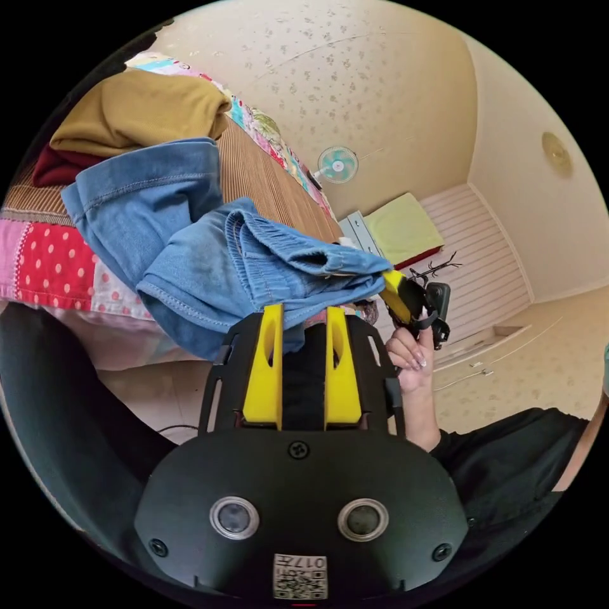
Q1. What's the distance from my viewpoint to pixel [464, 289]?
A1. 2.100 meters.

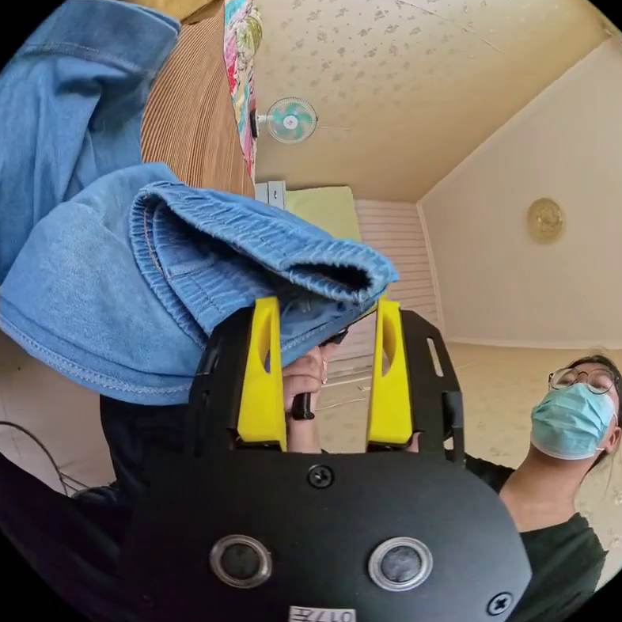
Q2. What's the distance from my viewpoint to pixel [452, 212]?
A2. 2.616 meters.

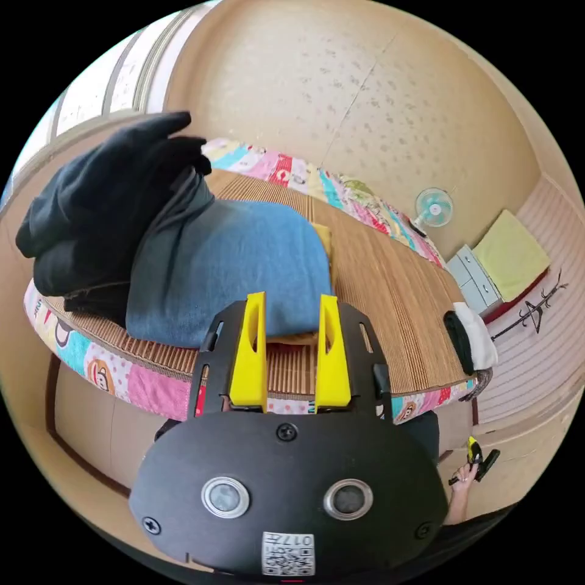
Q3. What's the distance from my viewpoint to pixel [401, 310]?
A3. 0.578 meters.

